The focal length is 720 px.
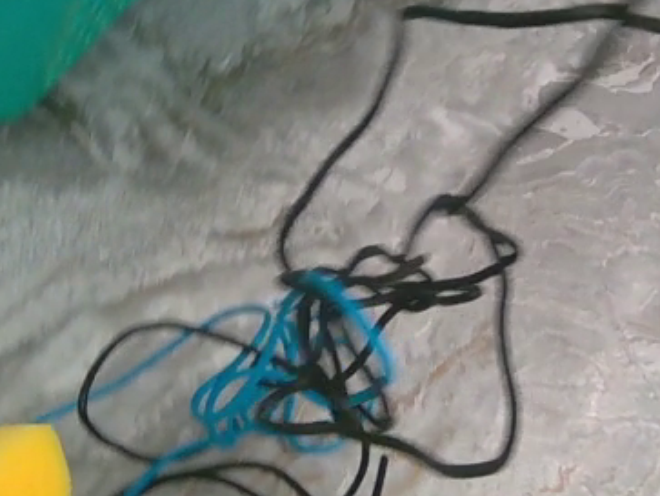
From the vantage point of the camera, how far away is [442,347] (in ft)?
0.771

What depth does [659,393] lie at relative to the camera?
0.254 metres

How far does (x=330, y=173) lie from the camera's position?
25.9 cm

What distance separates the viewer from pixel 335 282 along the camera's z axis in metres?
0.233

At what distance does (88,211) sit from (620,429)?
0.188 meters

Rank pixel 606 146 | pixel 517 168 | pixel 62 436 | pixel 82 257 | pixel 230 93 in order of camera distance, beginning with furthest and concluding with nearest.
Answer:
pixel 606 146 → pixel 517 168 → pixel 230 93 → pixel 82 257 → pixel 62 436

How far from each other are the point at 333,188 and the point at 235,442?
97 millimetres

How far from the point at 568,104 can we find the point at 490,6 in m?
0.068

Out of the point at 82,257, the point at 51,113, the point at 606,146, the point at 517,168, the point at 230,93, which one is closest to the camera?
the point at 82,257

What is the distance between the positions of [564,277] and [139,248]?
155 millimetres

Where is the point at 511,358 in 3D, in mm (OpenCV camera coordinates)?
(62, 38, 242)

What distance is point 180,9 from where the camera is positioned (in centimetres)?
27.8

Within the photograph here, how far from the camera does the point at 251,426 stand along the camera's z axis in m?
0.202

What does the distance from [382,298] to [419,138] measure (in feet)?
0.256

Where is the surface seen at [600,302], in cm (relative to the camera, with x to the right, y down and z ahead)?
(10.5, 2.1, 26.9)

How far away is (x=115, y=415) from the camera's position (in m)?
0.193

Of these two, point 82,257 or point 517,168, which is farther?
point 517,168

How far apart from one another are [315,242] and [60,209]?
0.256ft

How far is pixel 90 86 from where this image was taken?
245mm

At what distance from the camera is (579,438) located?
0.233 meters

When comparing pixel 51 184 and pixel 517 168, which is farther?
pixel 517 168

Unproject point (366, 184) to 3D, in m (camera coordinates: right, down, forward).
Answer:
(0.014, -0.024, 0.262)

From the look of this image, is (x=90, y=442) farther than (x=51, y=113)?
No
